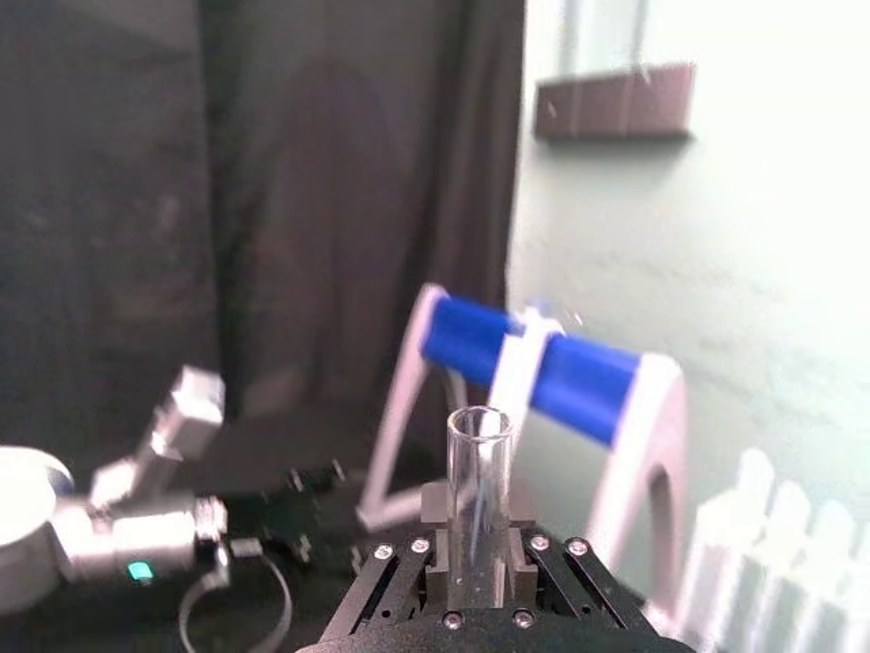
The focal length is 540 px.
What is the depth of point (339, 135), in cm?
78.4
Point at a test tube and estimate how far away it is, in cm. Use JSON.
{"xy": [481, 459], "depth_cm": 13.2}
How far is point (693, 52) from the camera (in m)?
0.70
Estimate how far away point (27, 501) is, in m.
0.36
